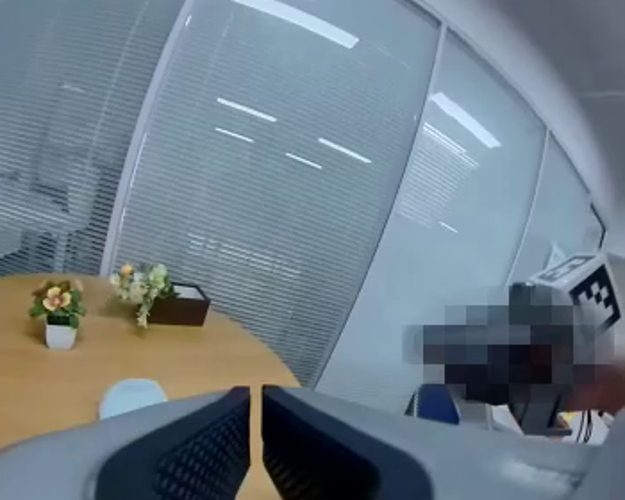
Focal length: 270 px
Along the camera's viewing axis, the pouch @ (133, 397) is 38.3 cm out.
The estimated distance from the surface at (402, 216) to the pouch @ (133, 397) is 128.4 cm.
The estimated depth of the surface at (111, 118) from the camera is 79.6 cm.
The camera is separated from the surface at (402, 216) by 132.0 cm.
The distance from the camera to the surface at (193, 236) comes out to 100.6 cm.
